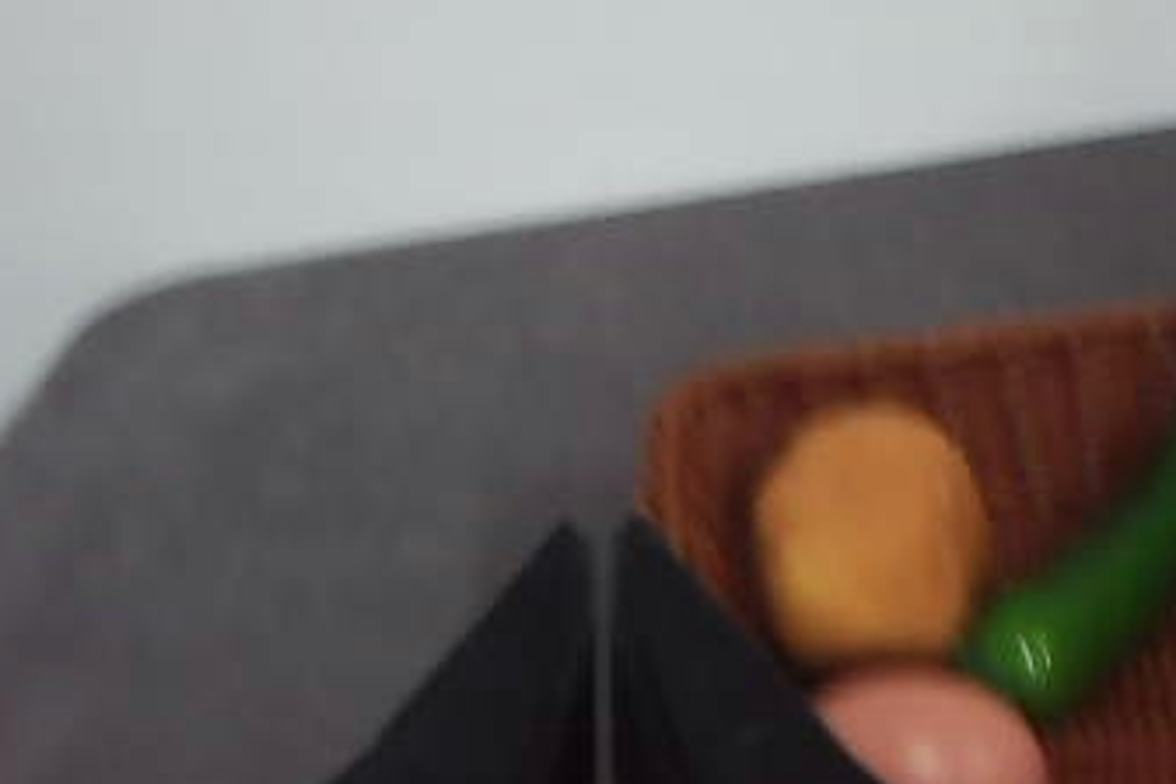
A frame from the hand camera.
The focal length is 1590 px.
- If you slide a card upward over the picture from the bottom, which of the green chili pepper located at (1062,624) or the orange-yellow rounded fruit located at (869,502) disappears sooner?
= the green chili pepper
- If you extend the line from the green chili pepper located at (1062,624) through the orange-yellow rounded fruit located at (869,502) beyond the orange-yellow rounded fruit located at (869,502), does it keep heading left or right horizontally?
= left
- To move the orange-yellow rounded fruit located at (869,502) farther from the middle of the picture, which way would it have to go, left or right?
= right
